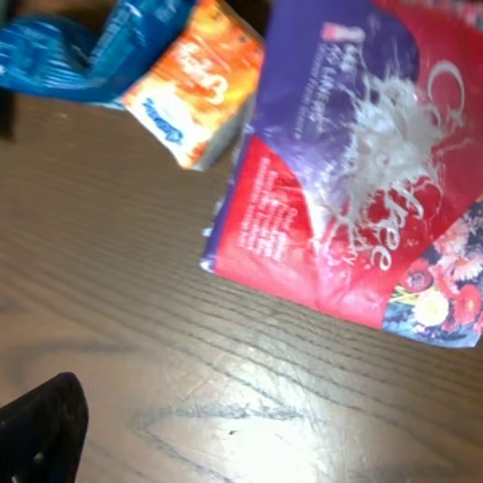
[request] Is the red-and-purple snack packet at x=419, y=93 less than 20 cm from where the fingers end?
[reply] Yes.
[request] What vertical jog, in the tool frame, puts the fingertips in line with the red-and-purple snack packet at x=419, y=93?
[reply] Up by 5.4 cm.
